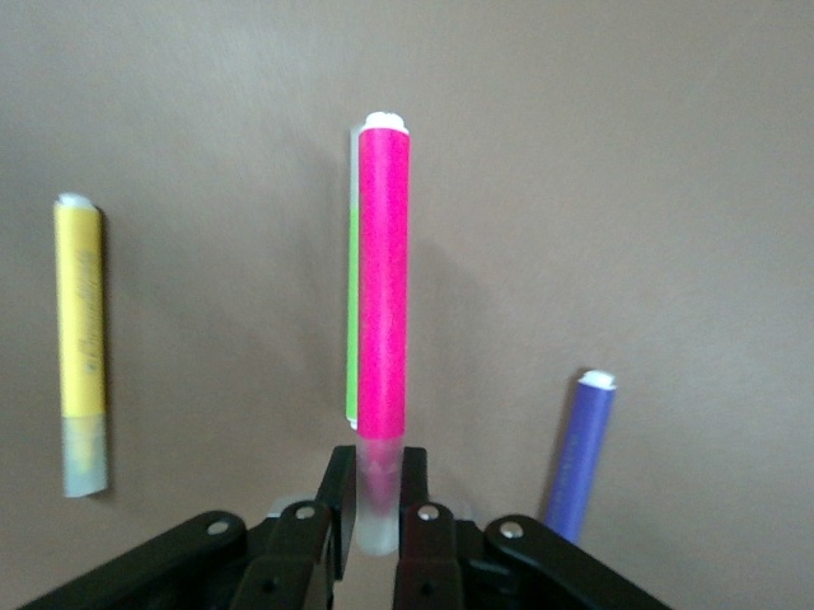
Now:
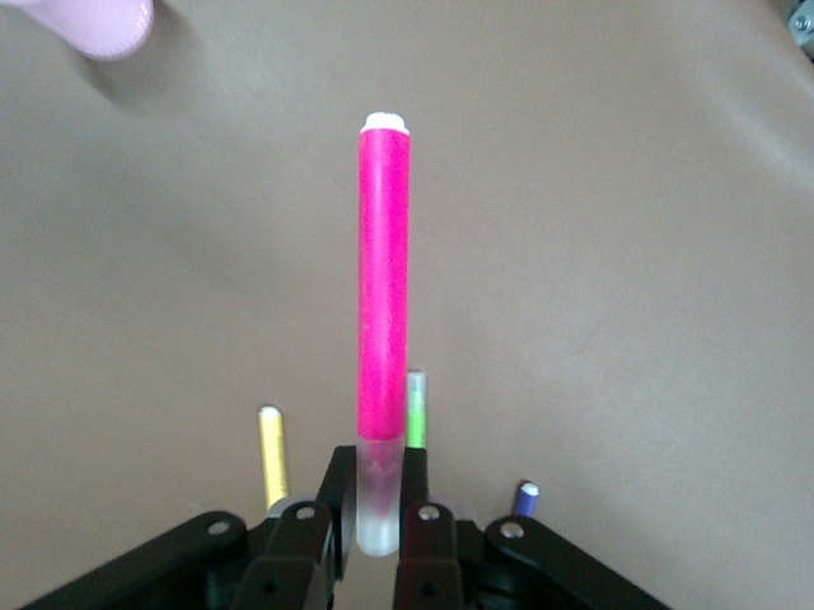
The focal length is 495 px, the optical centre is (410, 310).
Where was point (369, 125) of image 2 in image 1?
moved
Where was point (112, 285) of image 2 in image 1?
out of view
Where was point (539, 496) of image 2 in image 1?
[619, 398]
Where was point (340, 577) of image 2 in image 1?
on the gripper
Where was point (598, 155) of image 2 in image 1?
out of view
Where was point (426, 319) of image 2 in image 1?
[389, 30]
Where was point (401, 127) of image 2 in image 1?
moved
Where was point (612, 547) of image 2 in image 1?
[775, 516]
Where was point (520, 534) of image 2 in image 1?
on the gripper
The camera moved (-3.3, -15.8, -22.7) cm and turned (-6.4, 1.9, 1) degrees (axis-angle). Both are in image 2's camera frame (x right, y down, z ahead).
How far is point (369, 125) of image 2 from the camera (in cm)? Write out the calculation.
Same point in image 1: it moved, so can't triangulate
Depth by eye ≈ 12.5 cm
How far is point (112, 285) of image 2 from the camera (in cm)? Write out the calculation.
Same point in image 1: out of view, so can't triangulate
Depth by eye ≈ 42.2 cm
